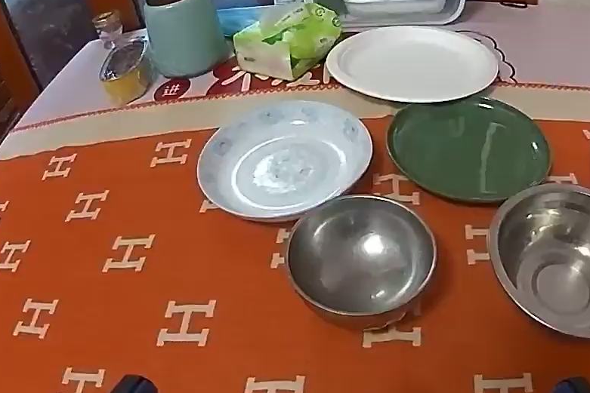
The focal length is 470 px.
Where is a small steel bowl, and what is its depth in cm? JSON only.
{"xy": [362, 257], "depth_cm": 36.8}
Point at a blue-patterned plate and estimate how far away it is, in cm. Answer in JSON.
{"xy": [286, 159], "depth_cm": 48.4}
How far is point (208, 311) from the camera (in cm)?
38.1
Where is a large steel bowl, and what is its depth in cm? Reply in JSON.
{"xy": [576, 257], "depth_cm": 38.5}
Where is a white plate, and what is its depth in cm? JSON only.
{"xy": [413, 62], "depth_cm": 60.9}
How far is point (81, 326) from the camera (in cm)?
37.6
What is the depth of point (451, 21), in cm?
69.4
